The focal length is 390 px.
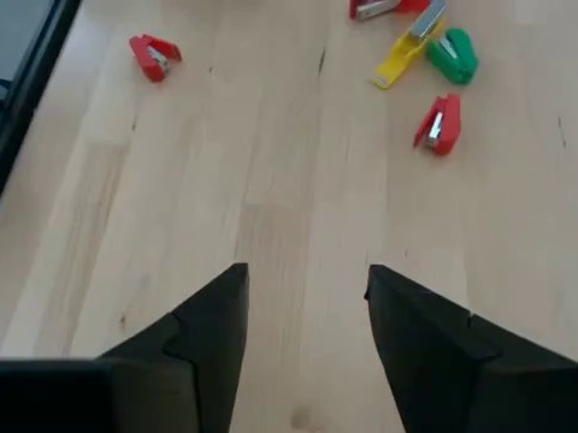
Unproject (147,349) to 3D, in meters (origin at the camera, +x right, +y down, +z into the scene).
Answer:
(-0.022, 0.021, 0.060)

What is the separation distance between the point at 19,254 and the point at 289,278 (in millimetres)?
190

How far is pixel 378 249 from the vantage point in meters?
0.246

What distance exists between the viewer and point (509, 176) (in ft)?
0.842

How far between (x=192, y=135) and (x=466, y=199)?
0.195 m

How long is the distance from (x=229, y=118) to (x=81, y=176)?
118 mm

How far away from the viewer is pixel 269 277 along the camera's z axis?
245 millimetres

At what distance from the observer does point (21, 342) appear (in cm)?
24.2

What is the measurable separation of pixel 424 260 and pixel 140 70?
0.264 meters

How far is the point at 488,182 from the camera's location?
25.6 cm

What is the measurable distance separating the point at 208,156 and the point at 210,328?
0.744 ft

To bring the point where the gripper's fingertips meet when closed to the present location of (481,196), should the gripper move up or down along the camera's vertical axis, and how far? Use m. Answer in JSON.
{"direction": "up", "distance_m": 0.031}

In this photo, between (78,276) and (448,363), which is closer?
(448,363)

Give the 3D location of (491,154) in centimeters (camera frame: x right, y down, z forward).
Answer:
(13.4, -4.1, 26.3)

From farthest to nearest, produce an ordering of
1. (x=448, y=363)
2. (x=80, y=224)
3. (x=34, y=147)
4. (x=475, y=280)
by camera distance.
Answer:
(x=34, y=147) > (x=80, y=224) > (x=475, y=280) > (x=448, y=363)

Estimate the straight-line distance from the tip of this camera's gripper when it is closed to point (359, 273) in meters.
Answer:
0.138

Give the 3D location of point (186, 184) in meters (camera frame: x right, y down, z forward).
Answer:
(-0.073, -0.023, 0.275)

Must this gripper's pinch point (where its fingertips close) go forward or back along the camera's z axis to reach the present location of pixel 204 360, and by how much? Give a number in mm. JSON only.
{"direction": "back", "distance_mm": 48}

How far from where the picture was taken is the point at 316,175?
0.268 m

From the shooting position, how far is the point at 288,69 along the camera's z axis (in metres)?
0.305

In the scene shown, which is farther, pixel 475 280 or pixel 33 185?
pixel 33 185

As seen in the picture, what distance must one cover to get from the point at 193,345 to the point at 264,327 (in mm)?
178

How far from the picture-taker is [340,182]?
26.5cm

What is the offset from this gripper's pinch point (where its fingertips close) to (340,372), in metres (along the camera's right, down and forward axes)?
(0.022, 0.069, 0.111)

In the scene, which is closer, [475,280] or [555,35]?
[475,280]

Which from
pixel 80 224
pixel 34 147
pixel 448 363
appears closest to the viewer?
pixel 448 363

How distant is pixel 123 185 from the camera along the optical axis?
0.279 meters
